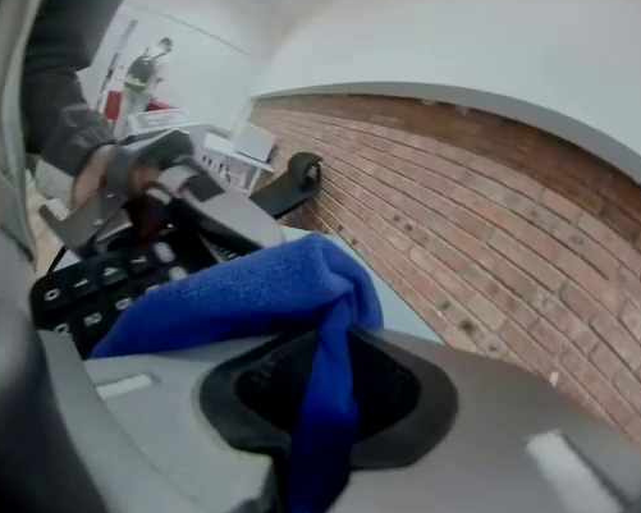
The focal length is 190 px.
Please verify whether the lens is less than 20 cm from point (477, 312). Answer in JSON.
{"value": false}
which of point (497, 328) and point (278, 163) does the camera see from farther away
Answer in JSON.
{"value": "point (278, 163)"}
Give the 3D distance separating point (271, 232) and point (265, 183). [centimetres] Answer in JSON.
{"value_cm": 164.1}
